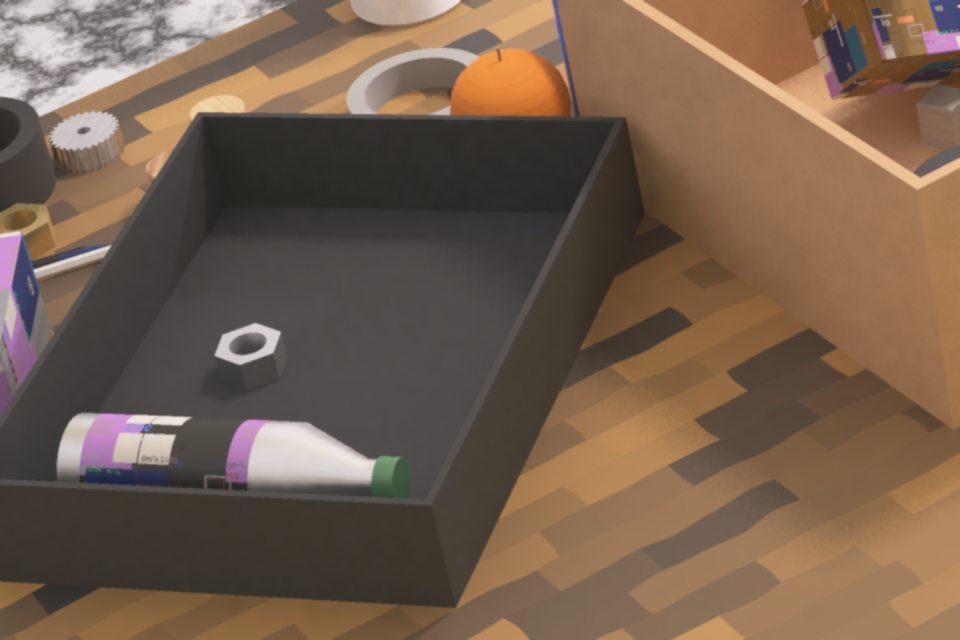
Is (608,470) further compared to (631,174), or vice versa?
(631,174)

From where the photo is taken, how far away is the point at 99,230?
273.0 centimetres

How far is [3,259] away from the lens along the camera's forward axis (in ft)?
8.44

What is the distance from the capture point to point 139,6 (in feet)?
14.89

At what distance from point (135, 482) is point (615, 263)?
36.4 cm

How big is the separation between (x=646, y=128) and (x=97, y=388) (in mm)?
384

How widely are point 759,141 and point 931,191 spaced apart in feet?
0.57

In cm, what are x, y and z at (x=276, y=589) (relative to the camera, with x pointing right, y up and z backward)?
(-11.9, -15.7, -235.6)

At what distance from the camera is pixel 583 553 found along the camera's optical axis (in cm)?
234.0

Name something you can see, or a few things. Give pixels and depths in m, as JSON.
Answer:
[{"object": "bottle", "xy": [222, 456], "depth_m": 2.375}, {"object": "nut", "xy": [30, 226], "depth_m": 2.711}]

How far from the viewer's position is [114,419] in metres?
2.42

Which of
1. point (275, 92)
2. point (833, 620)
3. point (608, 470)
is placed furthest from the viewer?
point (275, 92)

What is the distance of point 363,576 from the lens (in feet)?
7.64

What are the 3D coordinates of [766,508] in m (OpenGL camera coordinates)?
(0.166, -0.109, -2.342)

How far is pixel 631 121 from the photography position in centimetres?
258.1

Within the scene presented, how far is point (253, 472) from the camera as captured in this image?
2.37m

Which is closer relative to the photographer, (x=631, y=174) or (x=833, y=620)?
(x=833, y=620)

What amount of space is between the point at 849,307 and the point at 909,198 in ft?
0.48
